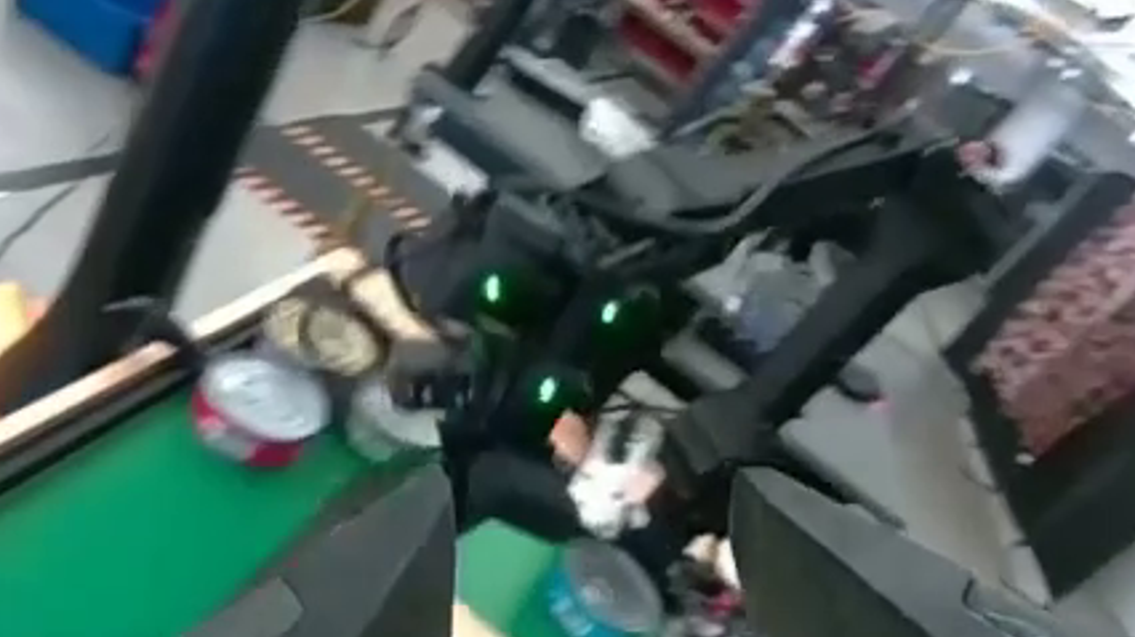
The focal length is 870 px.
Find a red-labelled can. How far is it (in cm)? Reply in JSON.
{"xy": [259, 401], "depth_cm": 59.7}
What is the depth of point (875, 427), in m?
1.189
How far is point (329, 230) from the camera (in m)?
2.584
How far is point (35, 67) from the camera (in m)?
2.419
